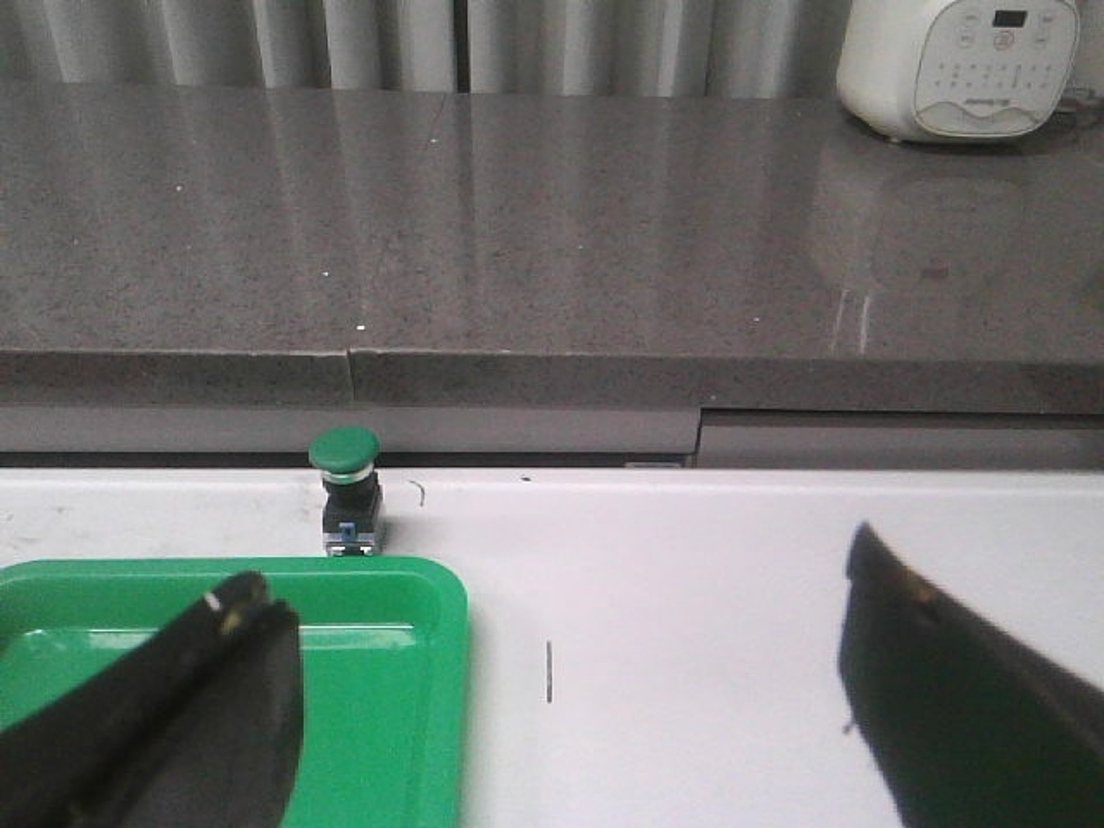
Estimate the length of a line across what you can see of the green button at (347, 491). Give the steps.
Real span ≈ 3.2 cm
Opposite edges: (325, 493), (380, 489)
Apparent span = √((380 - 325)² + (493 - 489)²) = 55 px
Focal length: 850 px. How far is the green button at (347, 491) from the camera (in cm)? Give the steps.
Distance = focal length · real span / apparent span = 850 · 3.2 / 55 = 49.5 cm
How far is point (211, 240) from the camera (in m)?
0.654
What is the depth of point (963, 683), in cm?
8.5
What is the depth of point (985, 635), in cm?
9.0
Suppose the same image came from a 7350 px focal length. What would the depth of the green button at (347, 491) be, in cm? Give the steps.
Distance = focal length · real span / apparent span = 7350 · 3.2 / 55 = 427.6 cm
